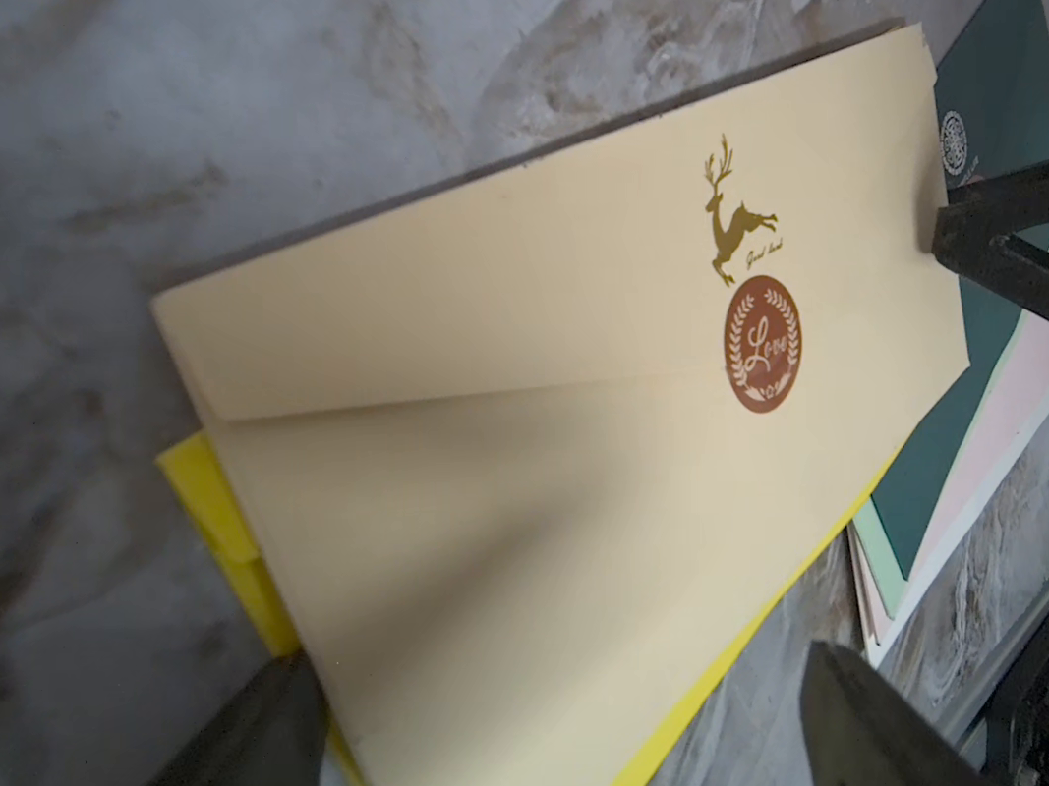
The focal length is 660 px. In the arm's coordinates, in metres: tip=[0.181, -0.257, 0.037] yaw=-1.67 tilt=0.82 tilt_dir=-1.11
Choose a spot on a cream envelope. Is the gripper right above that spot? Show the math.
Cream envelope: at (559, 397)
Going straight down, the gripper lands at: (475, 620)
Offset right in the picture ≈ 0.019 m
Offset up in the picture ≈ 0.033 m
Picture right, in the arm's axes = (cos(yaw), sin(yaw)) = (cos(-1.67), sin(-1.67)) = (-0.099, -0.995)
Picture up, in the arm's axes = (-sin(yaw), cos(yaw)) = (0.995, -0.099)
Move = offset right × picture right + offset up × picture up = 0.019 × (-0.099, -0.995) + 0.033 × (0.995, -0.099) = (0.031, -0.022) m
New position = tip + move = (0.181, -0.257) + (0.031, -0.022) = (0.212, -0.279) m
Distance to move = √(0.031² + (-0.022)²) = 0.038 m
Lined up (within 0.02 m)? 0.038 ≥ 0.02, so no
